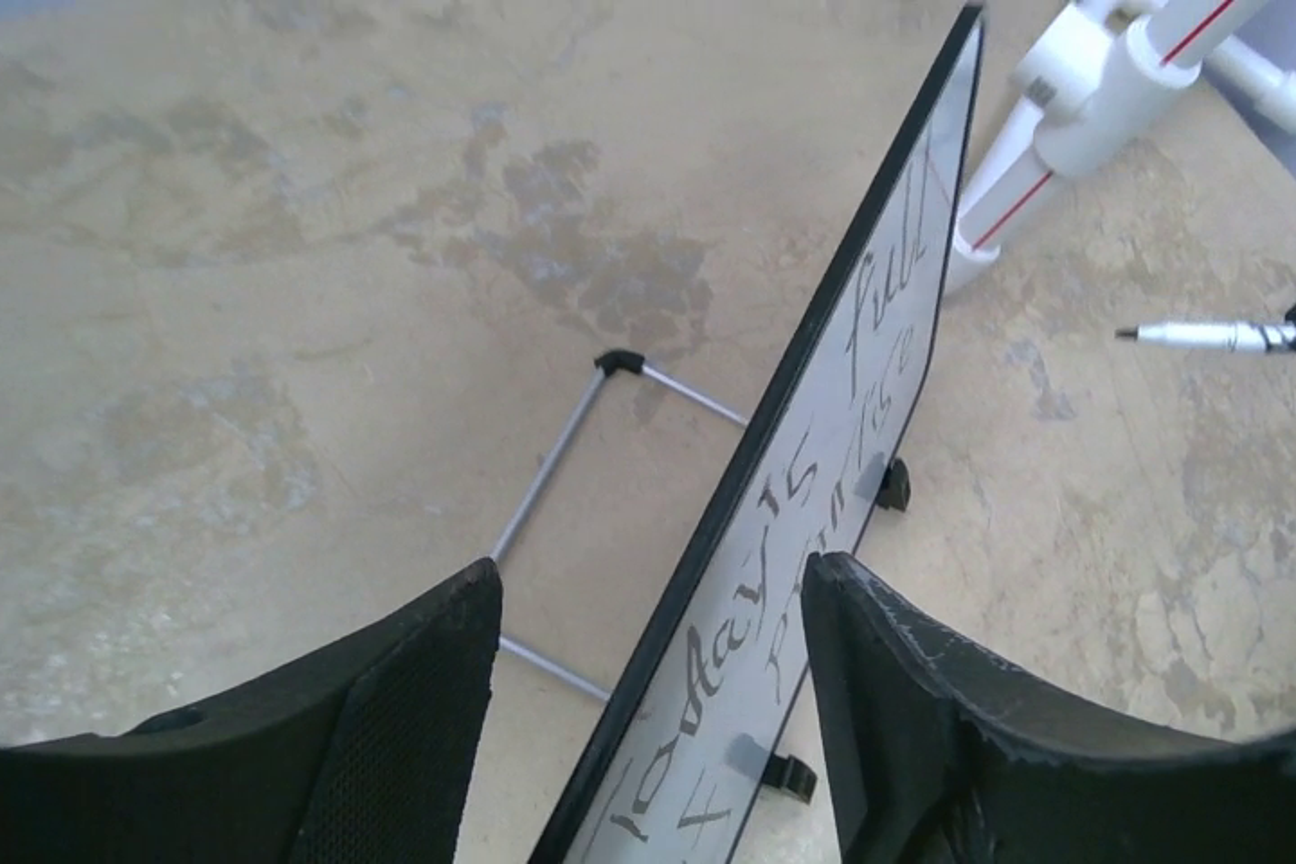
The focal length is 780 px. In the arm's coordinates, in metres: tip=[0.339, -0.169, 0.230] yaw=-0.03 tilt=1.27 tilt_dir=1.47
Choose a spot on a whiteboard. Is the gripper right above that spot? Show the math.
Whiteboard: at (659, 792)
Spot straight below the gripper: (661, 571)
Gap right in the image ≈ 0.009 m
Gap up in the image ≈ -0.040 m
Image right, in the arm's axes = (cos(yaw), sin(yaw)) = (cos(-0.03), sin(-0.03)) = (1.000, -0.030)
Image up, in the arm's axes = (-sin(yaw), cos(yaw)) = (0.030, 1.000)
Move = gap right · image right + gap up · image up = 0.009 · (1.000, -0.030) + (-0.040) · (0.030, 1.000) = (0.008, -0.040) m
Target = tip + move = (0.339, -0.169) + (0.008, -0.040) = (0.347, -0.209) m
Distance to move = √(0.008² + (-0.040)²) = 0.041 m
Lined up (within 0.02 m)? 0.041 ≥ 0.02, so no
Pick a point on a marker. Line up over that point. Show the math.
Marker: at (1248, 337)
Spot straight below the gripper: (661, 571)
Gap right in the image ≈ 0.198 m
Gap up in the image ≈ 0.097 m
Image right, in the arm's axes = (cos(yaw), sin(yaw)) = (cos(-0.03), sin(-0.03)) = (1.000, -0.030)
Image up, in the arm's axes = (-sin(yaw), cos(yaw)) = (0.030, 1.000)
Move = gap right · image right + gap up · image up = 0.198 · (1.000, -0.030) + 0.097 · (0.030, 1.000) = (0.201, 0.091) m
Target = tip + move = (0.339, -0.169) + (0.201, 0.091) = (0.540, -0.078) m
Distance to move = √(0.201² + 0.091²) = 0.221 m
Lined up before the move (within 0.02 m)? 0.221 ≥ 0.02, so no
